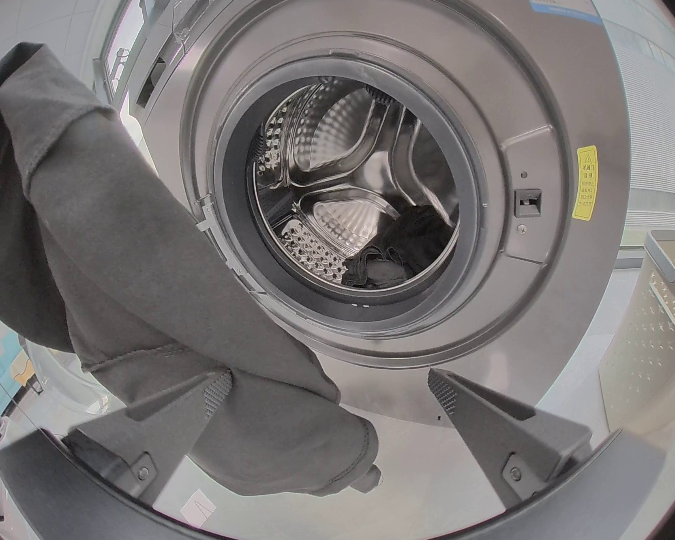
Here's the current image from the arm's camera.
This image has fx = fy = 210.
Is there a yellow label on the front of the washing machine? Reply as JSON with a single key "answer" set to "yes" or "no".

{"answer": "yes"}

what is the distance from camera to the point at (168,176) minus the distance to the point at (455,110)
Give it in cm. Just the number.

15.9

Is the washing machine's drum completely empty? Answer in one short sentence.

No, there is some dark fabric at the bottom of the drum.

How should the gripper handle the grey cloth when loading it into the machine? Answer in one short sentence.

Pinch a thick fold of the cloth firmly, lift it clear of the rim, and let go once it is well inside the drum.

